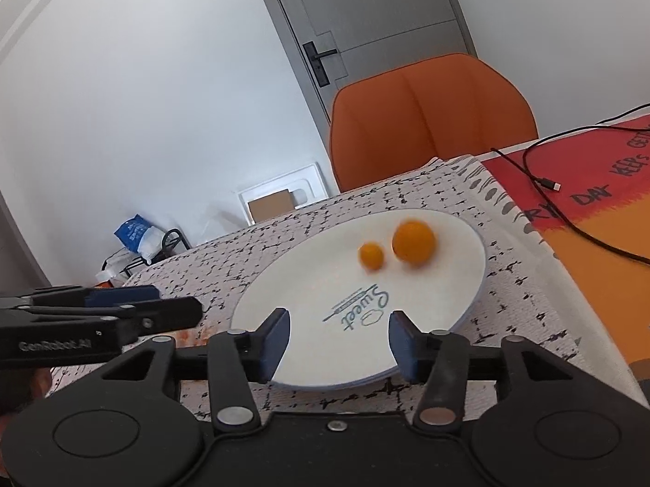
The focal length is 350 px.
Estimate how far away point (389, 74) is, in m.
0.772
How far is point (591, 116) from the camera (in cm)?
76.3
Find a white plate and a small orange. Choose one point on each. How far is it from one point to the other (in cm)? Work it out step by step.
White plate: at (339, 305), depth ≈ 29.1 cm
Small orange: at (413, 243), depth ≈ 27.0 cm
Offset across the image ≈ 8.0 cm
Depth offset = 29.1 − 27.0 = 2.1 cm
Distance = √(offset across the image² + depth offset²) = √(8.0² + 2.1²) = 8.3 cm
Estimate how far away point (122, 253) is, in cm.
187.3
